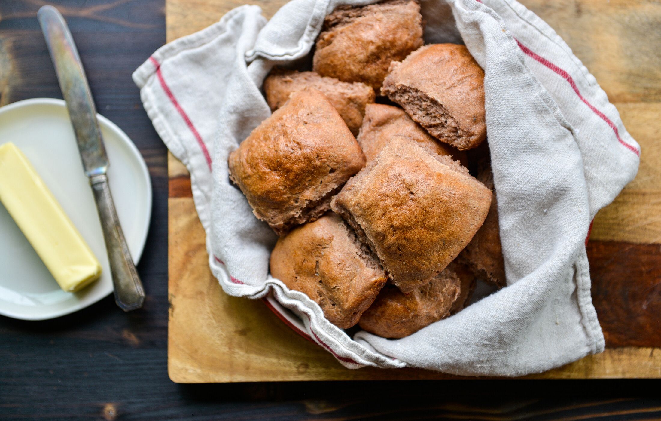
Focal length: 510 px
How far does the knife handle lie from the point of view of this shot (inches)? Tell me briefly.
Answer: 13.1 inches, roughly.
Depth check: which is nearer the camera, the point at column 319, row 298 or the metal knife @ column 90, row 152? Answer in a sentence.
Answer: Pretty sure it's the point at column 319, row 298.
What's the depth of the point at column 112, row 55 in this frame (inches)? Answer in a sentence.
Answer: I'd say 14.1 inches.
